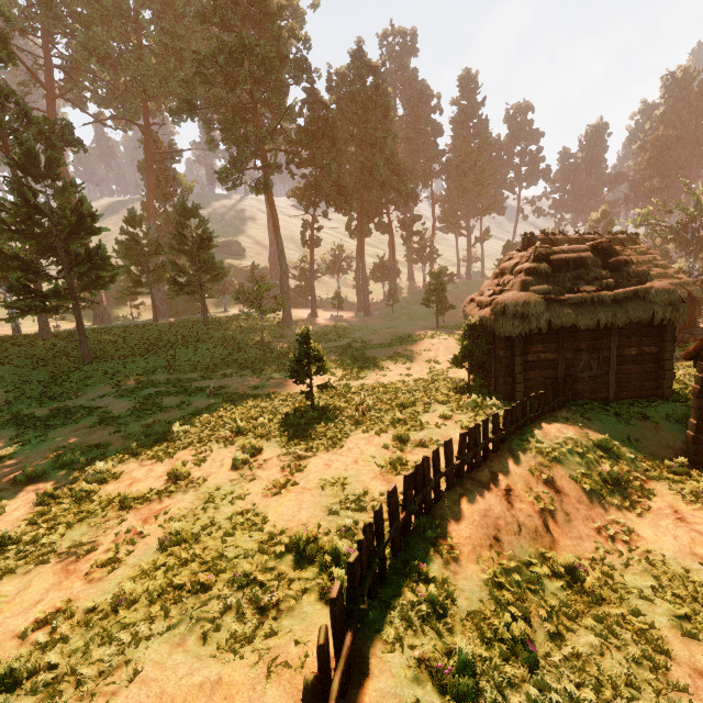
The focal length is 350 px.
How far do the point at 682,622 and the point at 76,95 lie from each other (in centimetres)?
6692

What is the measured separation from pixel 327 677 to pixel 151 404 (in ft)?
53.3

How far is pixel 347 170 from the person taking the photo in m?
43.8

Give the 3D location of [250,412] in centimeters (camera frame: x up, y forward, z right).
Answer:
(-264, 1524, -436)

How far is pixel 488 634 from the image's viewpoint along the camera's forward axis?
5359mm

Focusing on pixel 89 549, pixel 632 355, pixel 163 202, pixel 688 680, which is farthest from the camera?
pixel 163 202

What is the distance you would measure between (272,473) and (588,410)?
11.6 meters

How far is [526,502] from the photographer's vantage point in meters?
8.49

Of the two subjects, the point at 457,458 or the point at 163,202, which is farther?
the point at 163,202

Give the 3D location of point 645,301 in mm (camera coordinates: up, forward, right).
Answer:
(1884, 13250, 11076)

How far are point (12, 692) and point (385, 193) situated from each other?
4826 centimetres

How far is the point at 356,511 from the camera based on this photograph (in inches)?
303

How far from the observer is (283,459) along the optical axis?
10.6 meters

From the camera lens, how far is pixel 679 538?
7957mm

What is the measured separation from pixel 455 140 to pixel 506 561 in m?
67.2

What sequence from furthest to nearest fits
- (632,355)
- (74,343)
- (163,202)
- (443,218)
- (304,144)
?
1. (443,218)
2. (163,202)
3. (304,144)
4. (74,343)
5. (632,355)

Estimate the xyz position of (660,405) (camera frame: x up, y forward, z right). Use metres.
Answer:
(-2.07, 13.36, 11.75)

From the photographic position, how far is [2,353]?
969 inches

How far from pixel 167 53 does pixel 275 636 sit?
52.9 metres

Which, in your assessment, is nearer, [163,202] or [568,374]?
[568,374]

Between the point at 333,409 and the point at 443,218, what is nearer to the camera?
the point at 333,409

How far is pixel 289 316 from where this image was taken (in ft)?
121

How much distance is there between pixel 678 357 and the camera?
2002 centimetres
